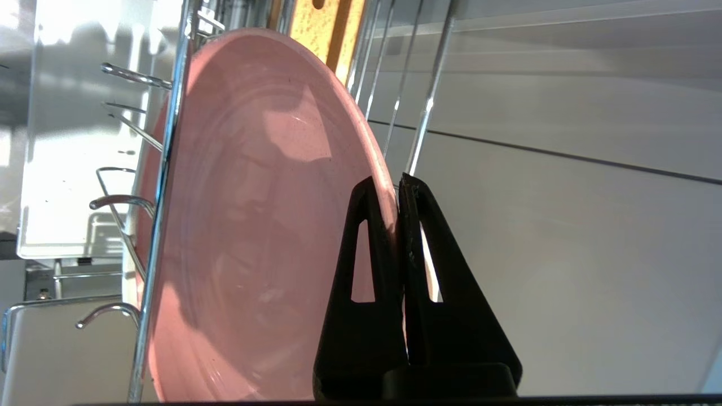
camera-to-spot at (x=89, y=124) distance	450 mm
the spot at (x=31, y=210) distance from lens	439 mm
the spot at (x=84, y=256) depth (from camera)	478 mm
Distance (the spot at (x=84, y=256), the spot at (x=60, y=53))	248 mm
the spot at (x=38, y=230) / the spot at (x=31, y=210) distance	26 mm
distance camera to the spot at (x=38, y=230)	446 mm
